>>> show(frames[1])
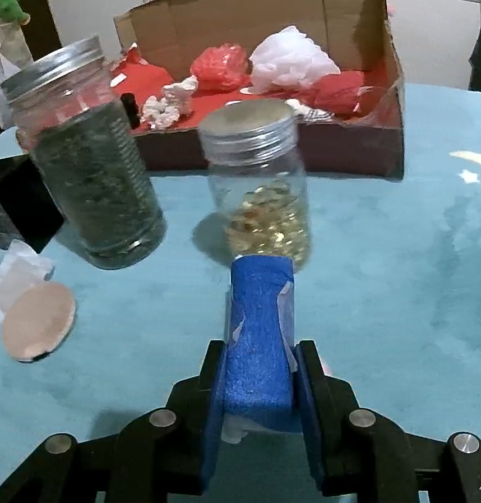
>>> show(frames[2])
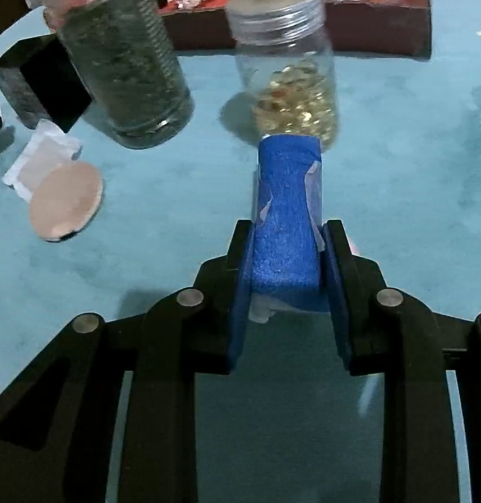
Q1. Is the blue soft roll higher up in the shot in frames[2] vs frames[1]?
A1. yes

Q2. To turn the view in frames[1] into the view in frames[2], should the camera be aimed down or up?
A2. down

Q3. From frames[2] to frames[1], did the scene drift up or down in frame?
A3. down

